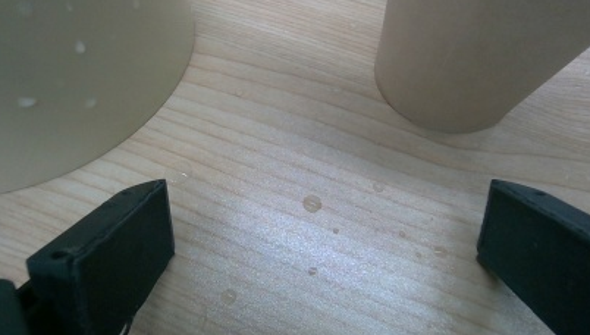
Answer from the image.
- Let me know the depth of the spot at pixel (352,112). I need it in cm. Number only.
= 12.0
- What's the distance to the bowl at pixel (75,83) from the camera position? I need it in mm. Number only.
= 89
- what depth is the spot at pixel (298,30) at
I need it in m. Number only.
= 0.140
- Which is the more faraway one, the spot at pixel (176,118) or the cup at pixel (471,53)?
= spot at pixel (176,118)
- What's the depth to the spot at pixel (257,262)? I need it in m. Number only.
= 0.097
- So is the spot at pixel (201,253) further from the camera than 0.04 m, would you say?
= yep
